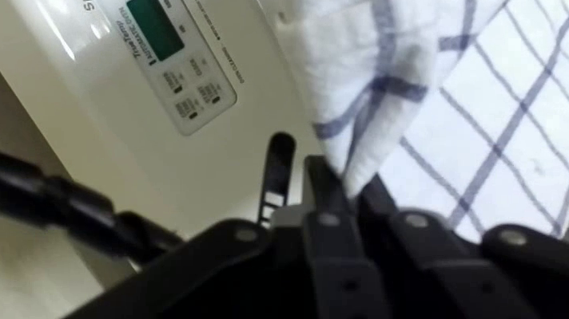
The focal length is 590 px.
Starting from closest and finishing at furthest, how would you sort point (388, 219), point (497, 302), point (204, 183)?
1. point (497, 302)
2. point (388, 219)
3. point (204, 183)

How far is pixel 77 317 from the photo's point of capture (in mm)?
93

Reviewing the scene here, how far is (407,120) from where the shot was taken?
16.6 cm

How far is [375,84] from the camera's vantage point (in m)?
0.161

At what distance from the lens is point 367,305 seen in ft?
0.312

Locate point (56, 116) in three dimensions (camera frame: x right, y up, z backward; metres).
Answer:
(-0.149, 0.028, -0.370)

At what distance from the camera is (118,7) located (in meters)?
0.366

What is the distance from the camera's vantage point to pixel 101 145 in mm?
363

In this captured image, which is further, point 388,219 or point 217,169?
point 217,169

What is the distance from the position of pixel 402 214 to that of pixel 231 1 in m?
0.318

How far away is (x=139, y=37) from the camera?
374 millimetres

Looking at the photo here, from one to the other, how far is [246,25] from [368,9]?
0.288 meters

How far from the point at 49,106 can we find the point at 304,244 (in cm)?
29.8

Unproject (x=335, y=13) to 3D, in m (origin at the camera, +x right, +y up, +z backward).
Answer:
(0.013, 0.037, -0.150)

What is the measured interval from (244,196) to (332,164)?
0.266 meters

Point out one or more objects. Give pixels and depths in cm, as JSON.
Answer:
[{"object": "control panel", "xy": [163, 22], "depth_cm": 38.4}]

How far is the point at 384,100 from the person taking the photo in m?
0.163

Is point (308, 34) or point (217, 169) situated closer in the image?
point (308, 34)
